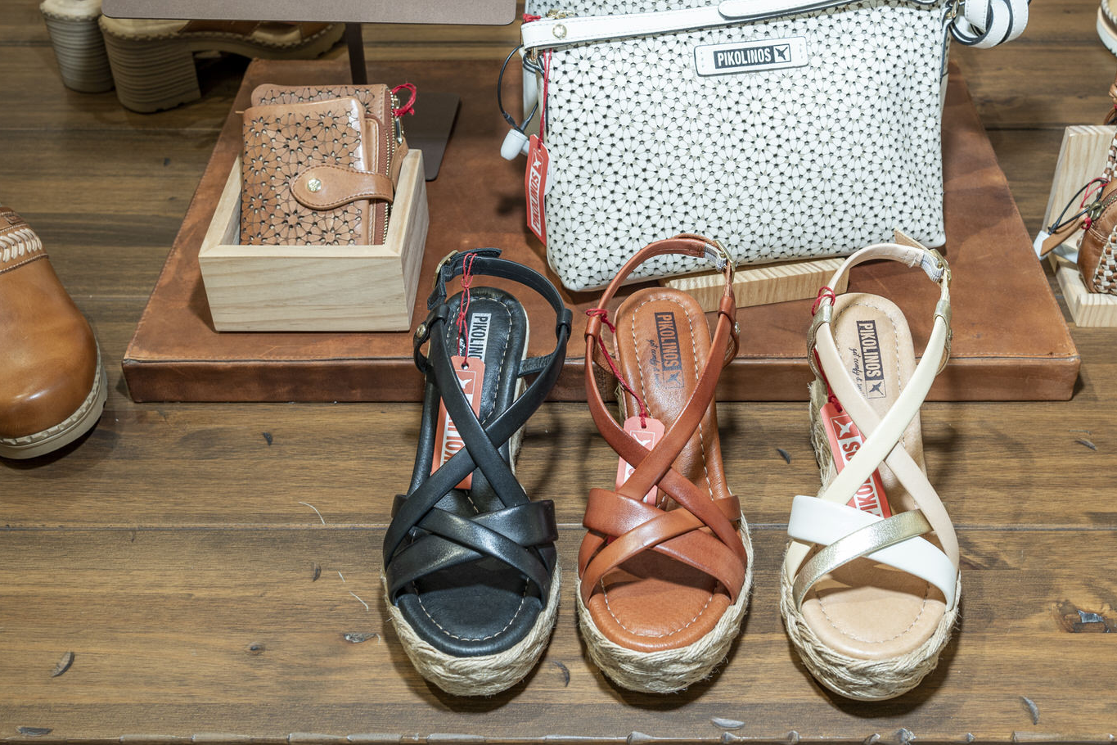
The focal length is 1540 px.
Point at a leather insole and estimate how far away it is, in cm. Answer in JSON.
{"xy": [481, 584], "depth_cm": 83.2}
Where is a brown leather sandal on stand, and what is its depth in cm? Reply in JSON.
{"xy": [663, 489], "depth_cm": 81.8}
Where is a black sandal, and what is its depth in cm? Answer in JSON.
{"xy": [475, 488], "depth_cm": 89.1}
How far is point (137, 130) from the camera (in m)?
1.257
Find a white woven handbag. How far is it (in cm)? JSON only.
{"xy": [751, 117], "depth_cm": 95.5}
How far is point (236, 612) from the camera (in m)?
0.880
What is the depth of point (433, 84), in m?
1.237
